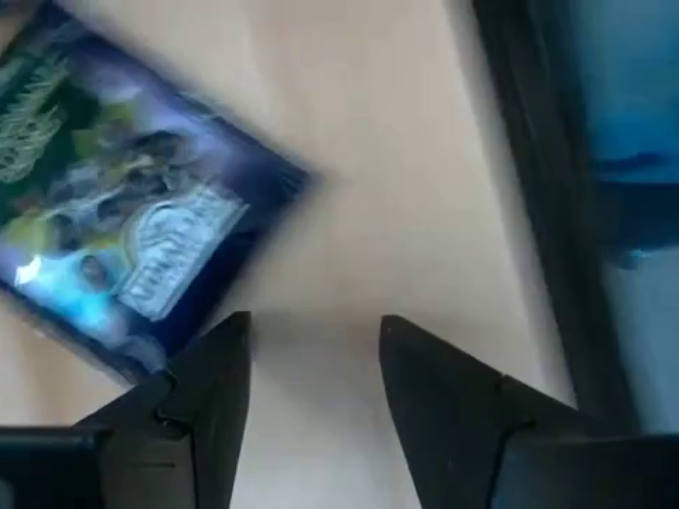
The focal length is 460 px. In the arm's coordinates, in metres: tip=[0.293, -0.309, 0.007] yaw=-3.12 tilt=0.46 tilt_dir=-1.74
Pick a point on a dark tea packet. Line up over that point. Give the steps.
Dark tea packet: pixel (102, 219)
Where the gripper would land: (323, 338)
Error right in the picture ≈ -0.049 m
Error up in the picture ≈ 0.026 m
Picture right, in the arm's axes = (cos(yaw), sin(yaw)) = (cos(-3.12), sin(-3.12)) = (-1.000, -0.022)
Picture up, in the arm's axes = (-sin(yaw), cos(yaw)) = (0.022, -1.000)
Move = error right × picture right + error up × picture up = -0.049 × (-1.000, -0.022) + 0.026 × (0.022, -1.000) = (0.050, -0.025) m
Goal = tip + move = (0.293, -0.309) + (0.050, -0.025) = (0.343, -0.334) m
Distance to move = √(0.050² + (-0.025)²) = 0.056 m
Already lined up (within 0.02 m)? 0.056 ≥ 0.02, so no
